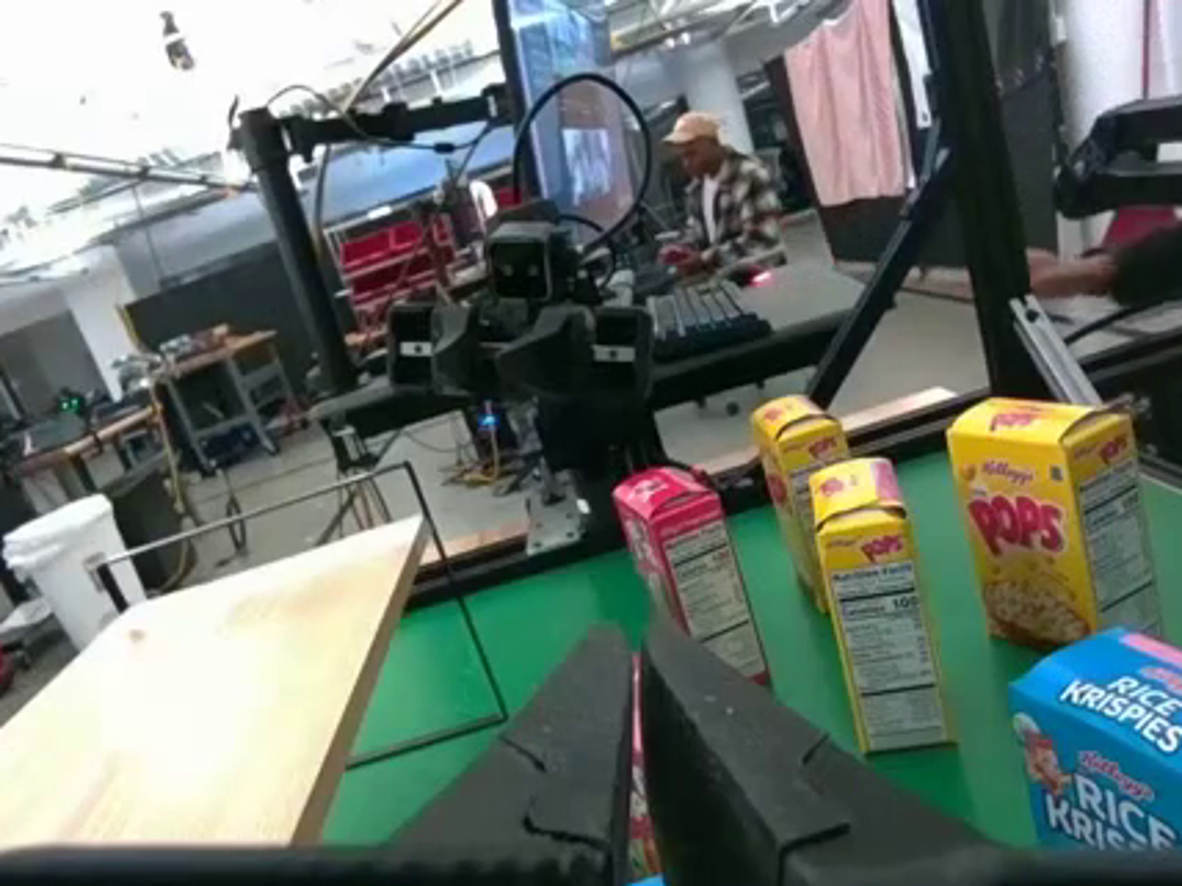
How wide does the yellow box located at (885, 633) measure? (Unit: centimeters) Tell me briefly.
Roughly 3.9 centimetres.
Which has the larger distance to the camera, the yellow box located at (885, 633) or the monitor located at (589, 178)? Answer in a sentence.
The monitor is farther.
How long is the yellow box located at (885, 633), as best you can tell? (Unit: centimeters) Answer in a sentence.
It's about 13.7 centimetres long.
